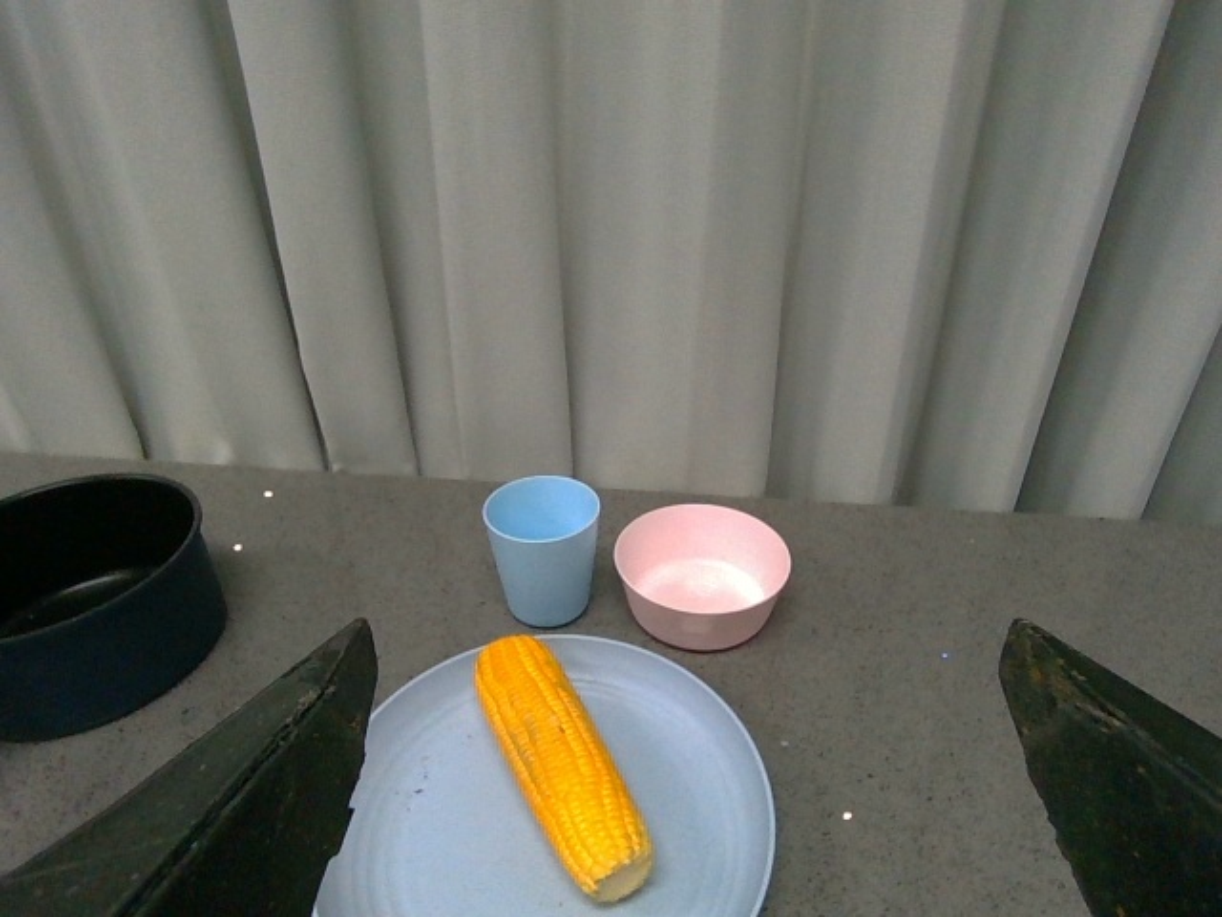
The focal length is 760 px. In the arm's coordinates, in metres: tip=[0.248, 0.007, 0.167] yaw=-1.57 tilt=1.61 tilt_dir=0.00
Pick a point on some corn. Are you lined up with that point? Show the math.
Corn: pixel (569, 782)
Going straight down, the gripper lands: below the picture
Gap right in the picture: about -0.035 m
Gap up in the picture: about 0.171 m
Picture right, in the arm's axes = (cos(yaw), sin(yaw)) = (cos(-1.57), sin(-1.57)) = (0.001, -1.000)
Picture up, in the arm's axes = (-sin(yaw), cos(yaw)) = (1.000, 0.001)
Move = gap right * picture right + gap up * picture up = -0.035 * (0.001, -1.000) + 0.171 * (1.000, 0.001) = (0.171, 0.035) m
New position = tip + move = (0.248, 0.007) + (0.171, 0.035) = (0.419, 0.042) m
Length of the move = sqrt(0.171^2 + 0.035^2) = 0.175 m
Lined up (within 0.02 m)? 0.175 >= 0.02, so no
